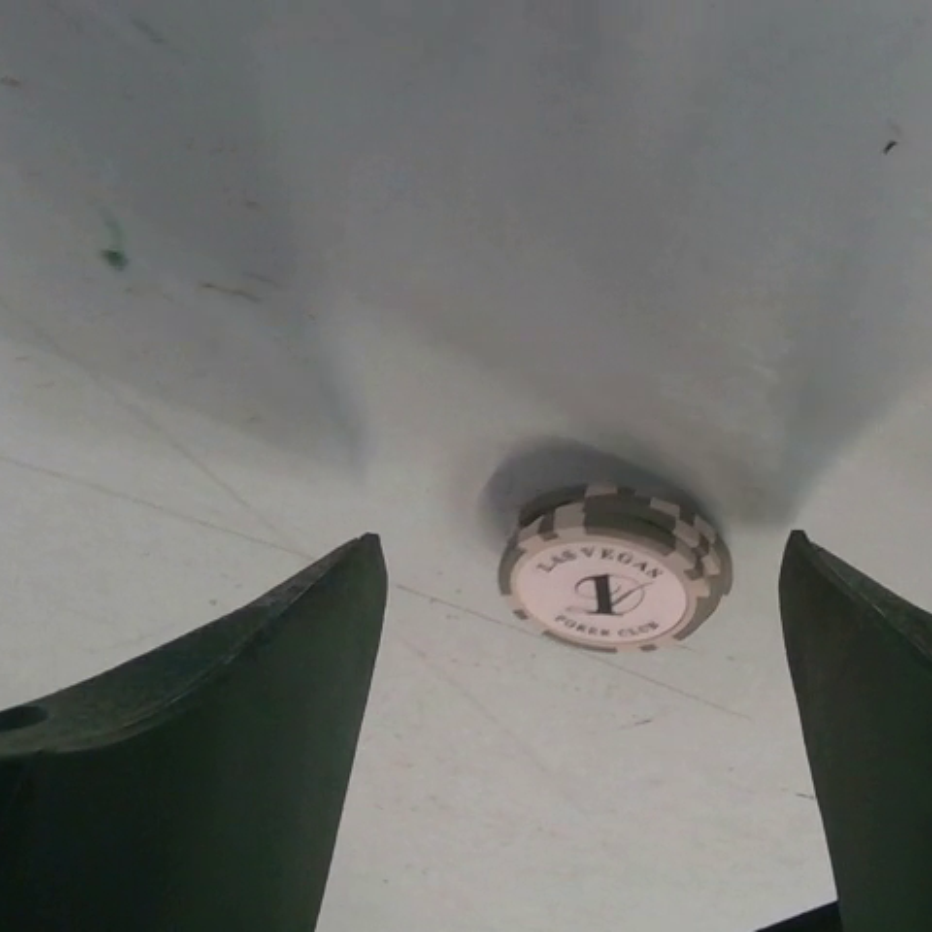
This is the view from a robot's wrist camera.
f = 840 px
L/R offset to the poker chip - Right by 0.6 centimetres.
